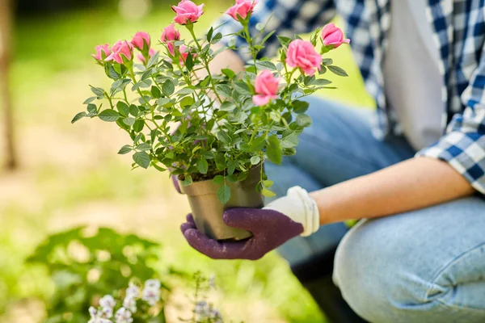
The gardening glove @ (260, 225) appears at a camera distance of one hundred thirty-four centimetres.
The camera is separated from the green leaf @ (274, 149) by one hundred sixteen centimetres.
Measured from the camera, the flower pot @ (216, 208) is one hundred thirty-four centimetres away.
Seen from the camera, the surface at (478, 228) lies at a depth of one hundred thirty-nine centimetres.
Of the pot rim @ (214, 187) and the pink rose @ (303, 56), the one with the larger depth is the pot rim.
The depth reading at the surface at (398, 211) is one hundred forty-three centimetres.
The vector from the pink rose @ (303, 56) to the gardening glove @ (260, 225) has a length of twenty-nine centimetres.
